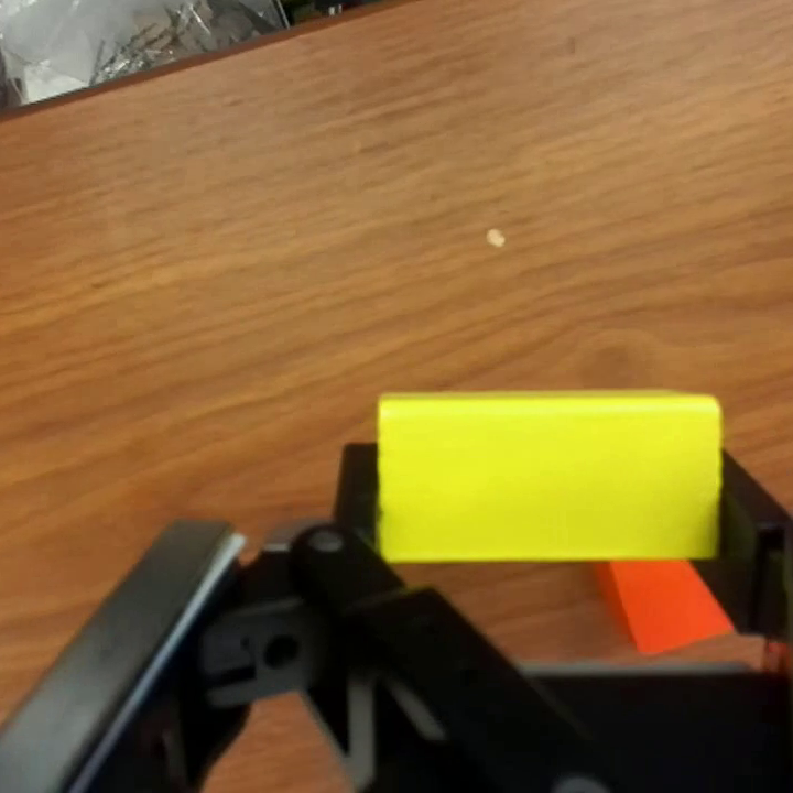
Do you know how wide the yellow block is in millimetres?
30 mm
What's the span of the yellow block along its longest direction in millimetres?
61 mm
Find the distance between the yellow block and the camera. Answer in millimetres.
141 mm
